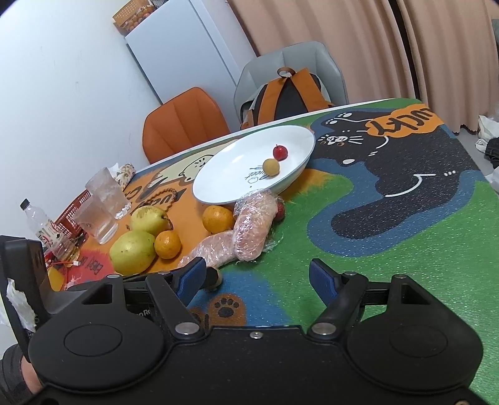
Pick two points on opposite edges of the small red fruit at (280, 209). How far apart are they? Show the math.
Actual size ≈ 2.3 cm
Edge pixels: (278, 221), (282, 202)
Size in the image = √((282 - 278)² + (221 - 202)²) = 19 px
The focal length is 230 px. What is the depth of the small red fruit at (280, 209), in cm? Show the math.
Distance = focal length · actual size / size in the image = 230 · 2.3 / 19 = 27.8 cm
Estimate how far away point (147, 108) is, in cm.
119.3
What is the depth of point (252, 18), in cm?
116.6
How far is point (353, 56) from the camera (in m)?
1.17
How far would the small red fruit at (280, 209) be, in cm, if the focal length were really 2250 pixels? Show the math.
Distance = focal length · actual size / size in the image = 2250 · 2.3 / 19 = 272.4 cm
